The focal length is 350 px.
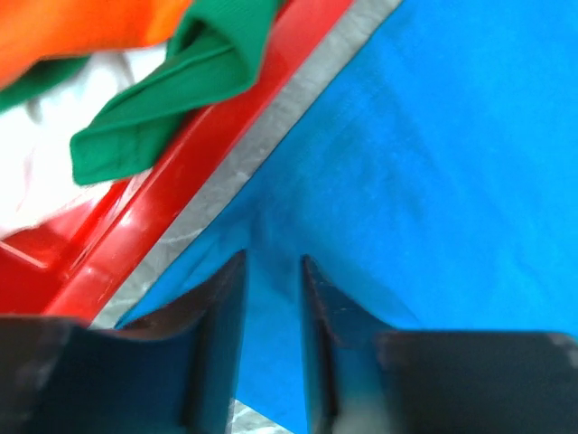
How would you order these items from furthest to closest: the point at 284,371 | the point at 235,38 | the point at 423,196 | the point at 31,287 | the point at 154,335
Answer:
1. the point at 284,371
2. the point at 423,196
3. the point at 31,287
4. the point at 235,38
5. the point at 154,335

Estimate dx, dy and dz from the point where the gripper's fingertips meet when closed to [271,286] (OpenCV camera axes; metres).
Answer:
(-0.004, 0.022, 0.063)

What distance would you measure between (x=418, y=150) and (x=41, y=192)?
0.192 meters

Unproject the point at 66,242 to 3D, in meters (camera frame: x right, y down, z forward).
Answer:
(-0.109, 0.011, 0.172)

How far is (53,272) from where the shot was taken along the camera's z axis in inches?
6.77

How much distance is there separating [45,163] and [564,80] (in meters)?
0.283

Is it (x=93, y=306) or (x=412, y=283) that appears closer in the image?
(x=93, y=306)

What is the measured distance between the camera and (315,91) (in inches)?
7.16

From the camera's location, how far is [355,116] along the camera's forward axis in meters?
0.190

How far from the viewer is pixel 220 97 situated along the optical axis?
0.094m

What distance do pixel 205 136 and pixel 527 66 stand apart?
0.204 metres

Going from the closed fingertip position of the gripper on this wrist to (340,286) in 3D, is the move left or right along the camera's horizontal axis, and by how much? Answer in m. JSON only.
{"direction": "right", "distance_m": 0.039}

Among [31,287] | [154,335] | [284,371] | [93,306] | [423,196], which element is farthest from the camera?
[284,371]

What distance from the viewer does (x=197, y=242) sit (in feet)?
0.633

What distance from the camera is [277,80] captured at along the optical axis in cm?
10.0

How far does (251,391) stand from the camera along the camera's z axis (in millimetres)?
233

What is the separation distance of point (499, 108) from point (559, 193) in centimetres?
8.6

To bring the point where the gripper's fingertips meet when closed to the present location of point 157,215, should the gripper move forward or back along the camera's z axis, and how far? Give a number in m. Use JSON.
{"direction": "back", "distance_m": 0.044}

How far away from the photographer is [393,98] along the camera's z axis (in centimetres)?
19.2

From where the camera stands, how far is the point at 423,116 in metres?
0.199

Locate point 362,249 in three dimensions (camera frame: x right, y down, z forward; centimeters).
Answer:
(4.6, 1.8, 21.9)

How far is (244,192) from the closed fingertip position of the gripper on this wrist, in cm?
5.5

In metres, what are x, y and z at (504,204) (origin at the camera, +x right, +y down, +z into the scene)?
(0.145, -0.010, 0.234)

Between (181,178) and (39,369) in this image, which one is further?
(181,178)

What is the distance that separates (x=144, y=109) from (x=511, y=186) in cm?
22.9

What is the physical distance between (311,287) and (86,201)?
0.398ft

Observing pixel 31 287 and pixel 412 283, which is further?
pixel 412 283
